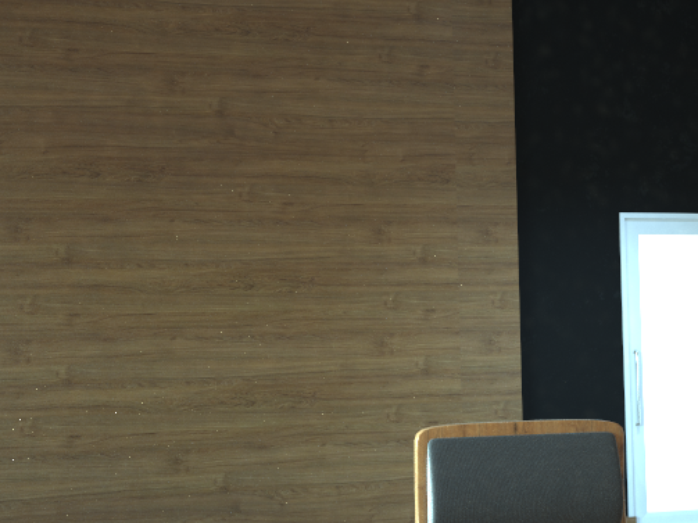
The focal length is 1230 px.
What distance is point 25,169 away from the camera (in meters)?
7.35

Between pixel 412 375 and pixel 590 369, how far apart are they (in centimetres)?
128

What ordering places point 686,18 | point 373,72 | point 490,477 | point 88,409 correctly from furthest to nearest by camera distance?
point 686,18 > point 373,72 > point 88,409 > point 490,477

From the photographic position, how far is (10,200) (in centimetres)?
731

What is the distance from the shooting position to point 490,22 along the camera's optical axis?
8122 mm

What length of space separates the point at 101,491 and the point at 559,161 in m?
3.66

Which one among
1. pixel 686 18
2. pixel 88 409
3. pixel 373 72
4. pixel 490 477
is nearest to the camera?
pixel 490 477

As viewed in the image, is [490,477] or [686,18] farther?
[686,18]

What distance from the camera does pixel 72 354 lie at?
24.1 feet

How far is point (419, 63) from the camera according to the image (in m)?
7.99

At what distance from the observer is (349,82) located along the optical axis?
786 centimetres

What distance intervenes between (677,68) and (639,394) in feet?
7.55

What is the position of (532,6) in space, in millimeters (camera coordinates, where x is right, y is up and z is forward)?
(1246, 1734, 8316)

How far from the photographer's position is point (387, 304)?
7.81 m

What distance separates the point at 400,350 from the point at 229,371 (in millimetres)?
1092

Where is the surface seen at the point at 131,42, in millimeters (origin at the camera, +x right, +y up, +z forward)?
(-1319, 1331, 7552)

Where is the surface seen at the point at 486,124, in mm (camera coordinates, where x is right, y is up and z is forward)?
(906, 904, 8063)

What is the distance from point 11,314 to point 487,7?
3.61 metres

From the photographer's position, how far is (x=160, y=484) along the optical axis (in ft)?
24.3

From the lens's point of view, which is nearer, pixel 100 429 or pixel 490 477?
pixel 490 477

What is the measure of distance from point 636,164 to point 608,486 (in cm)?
648

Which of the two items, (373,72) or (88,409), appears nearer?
(88,409)

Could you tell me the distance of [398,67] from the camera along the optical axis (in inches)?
313
